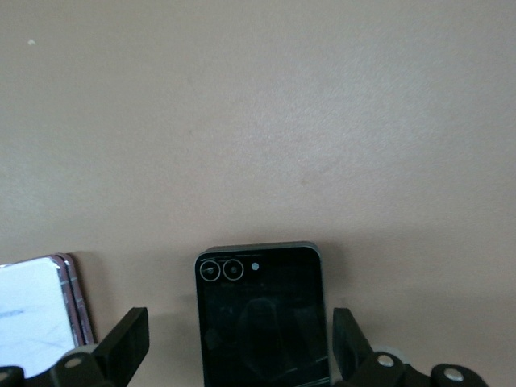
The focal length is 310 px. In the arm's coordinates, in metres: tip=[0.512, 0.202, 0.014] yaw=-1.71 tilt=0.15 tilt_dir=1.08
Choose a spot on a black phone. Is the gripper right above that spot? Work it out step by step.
Black phone: at (260, 318)
Going straight down, the gripper lands at: (243, 309)
Error right in the picture ~ 0.009 m
Error up in the picture ~ -0.006 m
Picture right, in the arm's axes = (cos(yaw), sin(yaw)) = (cos(-1.71), sin(-1.71)) = (-0.139, -0.990)
Picture up, in the arm's axes = (-sin(yaw), cos(yaw)) = (0.990, -0.139)
Move = error right * picture right + error up * picture up = 0.009 * (-0.139, -0.990) + (-0.006) * (0.990, -0.139) = (-0.007, -0.008) m
Target = tip + move = (0.512, 0.202) + (-0.007, -0.008) = (0.505, 0.194) m
Distance to move = sqrt((-0.007)**2 + (-0.008)**2) = 0.011 m
Lined up (within 0.02 m)? 0.011 < 0.02, so yes
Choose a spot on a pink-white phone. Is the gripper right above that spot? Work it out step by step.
Pink-white phone: at (36, 310)
Going straight down, the gripper lands at: (243, 309)
Error right in the picture ~ -0.127 m
Error up in the picture ~ -0.005 m
Picture right, in the arm's axes = (cos(yaw), sin(yaw)) = (cos(-1.71), sin(-1.71)) = (-0.139, -0.990)
Picture up, in the arm's axes = (-sin(yaw), cos(yaw)) = (0.990, -0.139)
Move = error right * picture right + error up * picture up = -0.127 * (-0.139, -0.990) + (-0.005) * (0.990, -0.139) = (0.013, 0.126) m
Target = tip + move = (0.512, 0.202) + (0.013, 0.126) = (0.525, 0.328) m
Distance to move = sqrt(0.013**2 + 0.126**2) = 0.127 m
Lined up (within 0.02 m)? 0.127 >= 0.02, so no
